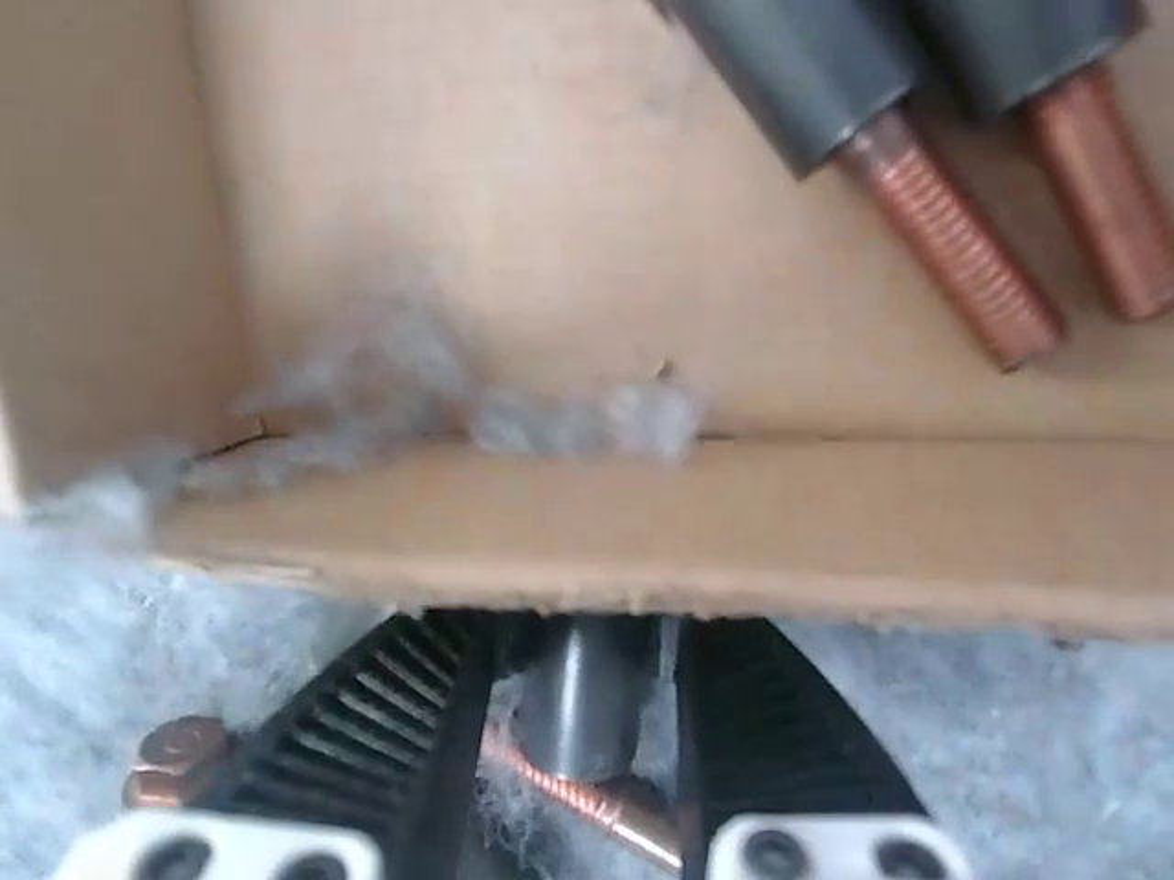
Q: how far away is the copper threaded rod at (993, 292) from the cardboard box at (213, 156)
A: I get 4.6 inches.
Q: Sanity check: how long is the copper threaded rod at (993, 292) really?
A: around 1.4 inches
